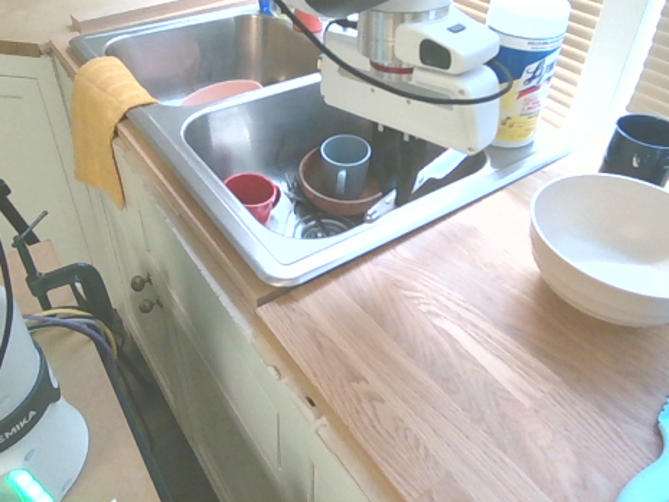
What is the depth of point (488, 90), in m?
0.511
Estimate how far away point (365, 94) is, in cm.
60.1
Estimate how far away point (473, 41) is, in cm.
49.5
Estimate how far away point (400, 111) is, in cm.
57.3
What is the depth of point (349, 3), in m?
0.438
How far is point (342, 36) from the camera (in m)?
0.596
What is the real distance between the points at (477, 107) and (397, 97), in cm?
8.8
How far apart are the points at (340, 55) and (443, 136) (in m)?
0.146
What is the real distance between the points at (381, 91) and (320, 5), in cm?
16.4
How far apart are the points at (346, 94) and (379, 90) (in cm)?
5.1
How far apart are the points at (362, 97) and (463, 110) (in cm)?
13.0
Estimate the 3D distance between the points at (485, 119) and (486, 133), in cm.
1.7
